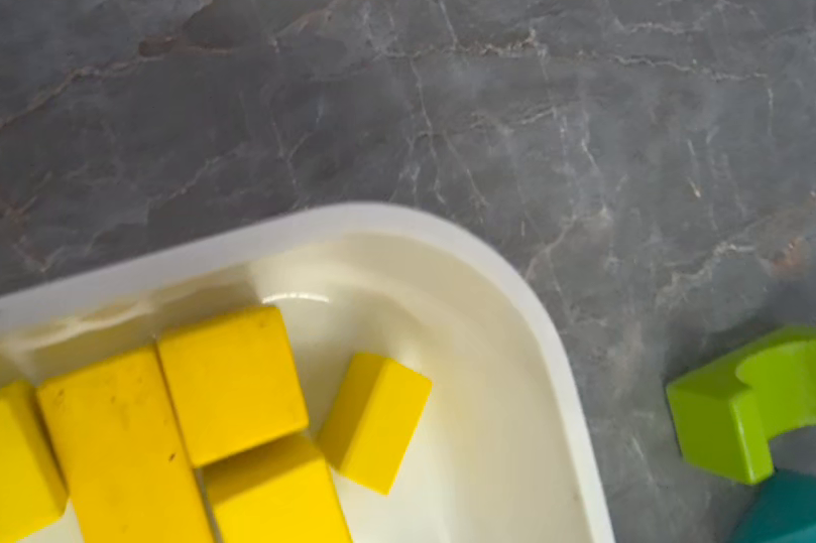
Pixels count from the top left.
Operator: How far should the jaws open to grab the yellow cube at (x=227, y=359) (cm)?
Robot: Close to 3.0 cm.
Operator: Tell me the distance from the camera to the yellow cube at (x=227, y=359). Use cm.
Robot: 16.4 cm from the camera.
